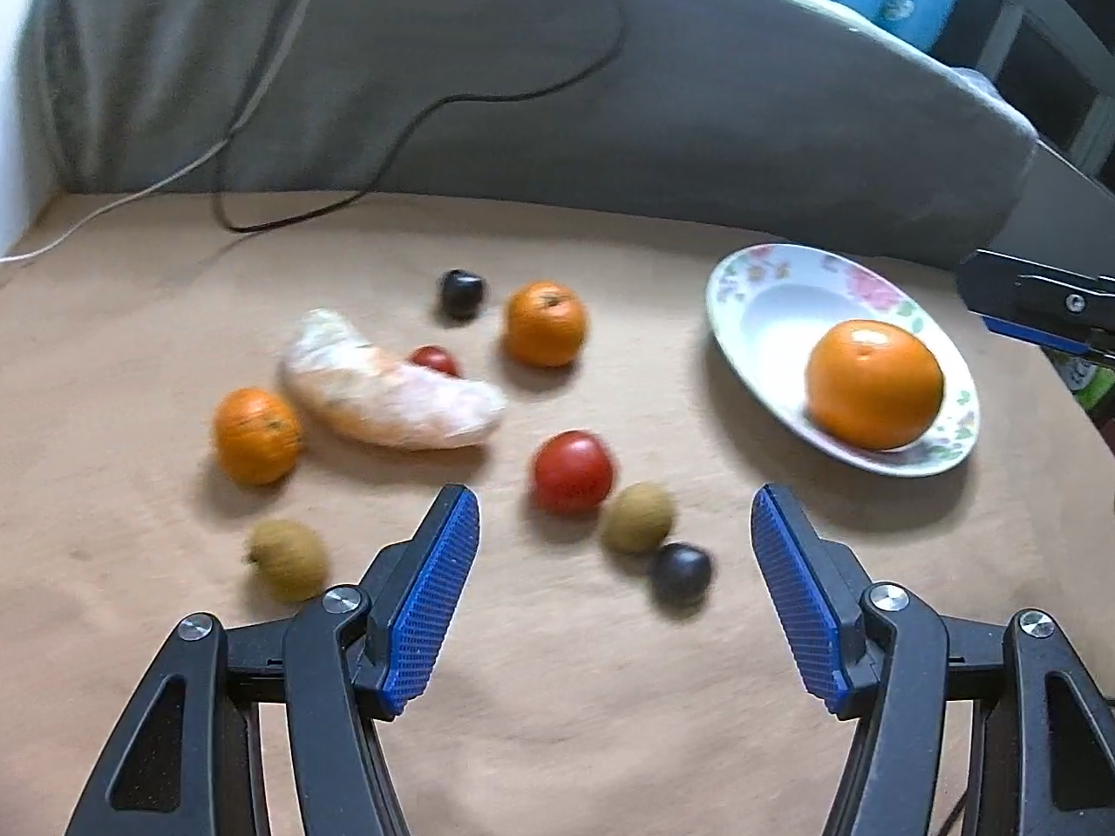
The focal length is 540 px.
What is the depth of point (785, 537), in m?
0.096
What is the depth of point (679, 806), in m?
0.127
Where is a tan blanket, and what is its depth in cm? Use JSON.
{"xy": [614, 744], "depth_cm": 14.0}
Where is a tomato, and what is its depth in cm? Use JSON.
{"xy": [574, 473], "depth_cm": 19.3}
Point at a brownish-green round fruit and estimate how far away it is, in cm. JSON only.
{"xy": [288, 556], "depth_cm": 14.0}
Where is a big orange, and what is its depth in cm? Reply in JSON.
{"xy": [875, 386], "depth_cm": 22.7}
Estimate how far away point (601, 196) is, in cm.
36.7
